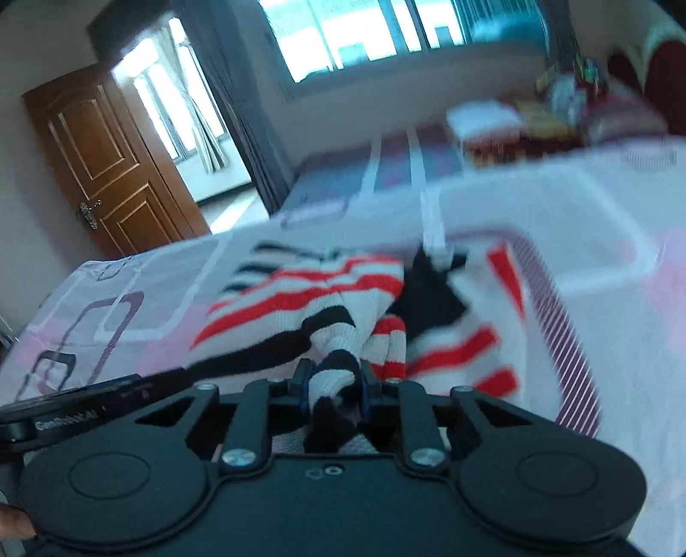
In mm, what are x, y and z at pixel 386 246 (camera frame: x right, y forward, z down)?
(57, 362, -52)

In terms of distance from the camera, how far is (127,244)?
5.858ft

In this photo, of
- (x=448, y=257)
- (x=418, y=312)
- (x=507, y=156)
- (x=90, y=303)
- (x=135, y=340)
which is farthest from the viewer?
(x=507, y=156)

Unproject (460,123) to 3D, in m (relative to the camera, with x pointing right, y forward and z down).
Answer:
(0.516, 1.130, -0.701)

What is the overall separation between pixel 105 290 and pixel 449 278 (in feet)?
2.342

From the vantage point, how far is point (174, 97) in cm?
295.3

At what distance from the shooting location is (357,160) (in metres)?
1.516

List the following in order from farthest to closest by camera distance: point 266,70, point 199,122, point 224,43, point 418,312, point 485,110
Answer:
point 199,122
point 266,70
point 224,43
point 485,110
point 418,312

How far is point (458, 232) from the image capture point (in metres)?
0.336

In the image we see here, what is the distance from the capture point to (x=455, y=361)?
0.203 meters

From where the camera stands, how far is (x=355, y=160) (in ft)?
5.011

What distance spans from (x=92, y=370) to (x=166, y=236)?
6.566 feet

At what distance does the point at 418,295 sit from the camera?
26.6 centimetres

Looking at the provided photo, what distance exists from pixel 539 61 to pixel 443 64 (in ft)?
1.921

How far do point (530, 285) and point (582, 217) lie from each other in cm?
14.1

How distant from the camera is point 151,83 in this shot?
111.75 inches

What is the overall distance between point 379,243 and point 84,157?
2.123 meters

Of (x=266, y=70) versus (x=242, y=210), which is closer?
(x=266, y=70)

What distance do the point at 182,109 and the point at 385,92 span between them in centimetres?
284.8

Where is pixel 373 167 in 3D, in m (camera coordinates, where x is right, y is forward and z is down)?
(0.166, 1.372, -0.565)

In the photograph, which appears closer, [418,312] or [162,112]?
[418,312]

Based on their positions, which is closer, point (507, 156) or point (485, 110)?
point (507, 156)

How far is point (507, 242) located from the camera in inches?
11.66
